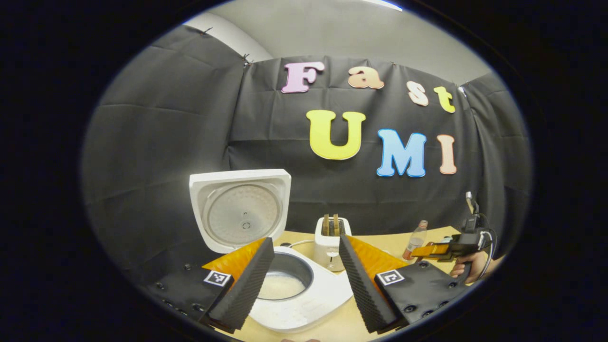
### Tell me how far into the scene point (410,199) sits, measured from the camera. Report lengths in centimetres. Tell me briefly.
The camera is separated from point (410,199) by 78.5 centimetres.

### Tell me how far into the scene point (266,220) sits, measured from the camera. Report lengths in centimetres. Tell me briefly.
The camera is separated from point (266,220) by 40.7 centimetres.

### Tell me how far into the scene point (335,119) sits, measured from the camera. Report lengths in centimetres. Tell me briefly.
The camera is separated from point (335,119) by 84.2 centimetres.

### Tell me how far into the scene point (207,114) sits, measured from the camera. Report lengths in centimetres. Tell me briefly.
The camera is separated from point (207,114) by 68.8 centimetres.

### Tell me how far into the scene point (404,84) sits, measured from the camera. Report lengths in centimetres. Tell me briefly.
The camera is separated from point (404,84) by 71.9 centimetres.

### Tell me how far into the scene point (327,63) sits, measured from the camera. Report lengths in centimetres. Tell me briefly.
The camera is separated from point (327,63) by 80.4 centimetres.

